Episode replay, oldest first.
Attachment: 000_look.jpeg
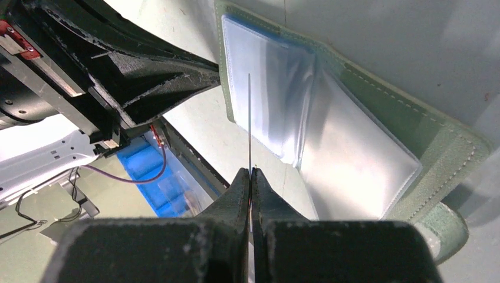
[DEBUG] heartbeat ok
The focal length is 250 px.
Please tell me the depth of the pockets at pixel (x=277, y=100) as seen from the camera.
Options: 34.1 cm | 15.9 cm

15.9 cm

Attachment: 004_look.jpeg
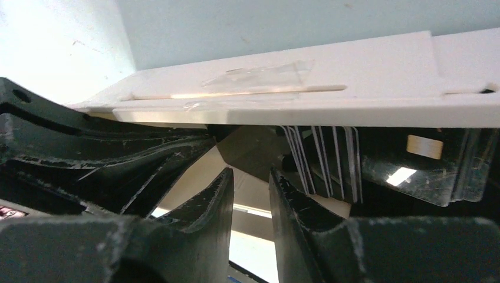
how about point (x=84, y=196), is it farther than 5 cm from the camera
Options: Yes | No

Yes

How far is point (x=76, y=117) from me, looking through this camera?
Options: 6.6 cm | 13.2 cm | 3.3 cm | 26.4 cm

13.2 cm

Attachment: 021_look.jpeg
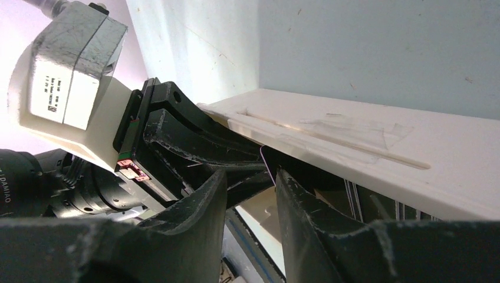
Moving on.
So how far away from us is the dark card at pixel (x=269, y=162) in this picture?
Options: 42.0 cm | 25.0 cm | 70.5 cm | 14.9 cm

14.9 cm

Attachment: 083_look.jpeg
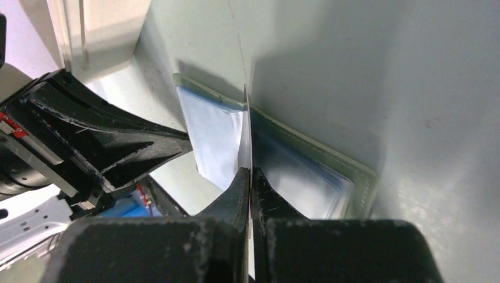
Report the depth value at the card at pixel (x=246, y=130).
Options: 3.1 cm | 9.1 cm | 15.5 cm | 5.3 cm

15.5 cm

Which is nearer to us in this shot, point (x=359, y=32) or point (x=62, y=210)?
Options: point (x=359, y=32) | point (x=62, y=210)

point (x=359, y=32)

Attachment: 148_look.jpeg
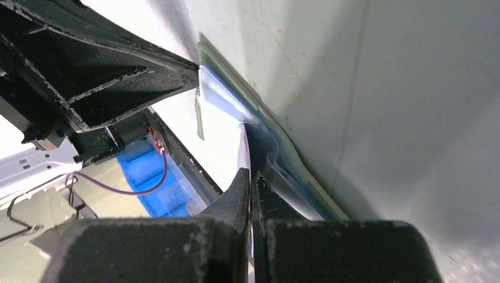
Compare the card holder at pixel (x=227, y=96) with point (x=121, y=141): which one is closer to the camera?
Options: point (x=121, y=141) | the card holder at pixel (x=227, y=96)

the card holder at pixel (x=227, y=96)

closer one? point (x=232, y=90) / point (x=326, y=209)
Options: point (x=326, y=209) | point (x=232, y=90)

point (x=326, y=209)

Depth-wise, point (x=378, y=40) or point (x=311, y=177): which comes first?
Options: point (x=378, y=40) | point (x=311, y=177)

point (x=378, y=40)

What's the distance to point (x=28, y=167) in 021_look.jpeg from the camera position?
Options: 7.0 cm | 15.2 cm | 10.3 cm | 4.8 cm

15.2 cm

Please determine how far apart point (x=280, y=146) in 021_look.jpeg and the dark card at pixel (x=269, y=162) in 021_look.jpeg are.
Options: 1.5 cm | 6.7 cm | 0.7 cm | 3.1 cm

3.1 cm

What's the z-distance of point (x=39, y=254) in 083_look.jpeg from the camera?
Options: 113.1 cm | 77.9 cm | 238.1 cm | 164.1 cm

77.9 cm

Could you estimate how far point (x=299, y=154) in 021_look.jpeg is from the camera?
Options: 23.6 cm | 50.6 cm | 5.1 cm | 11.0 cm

11.0 cm

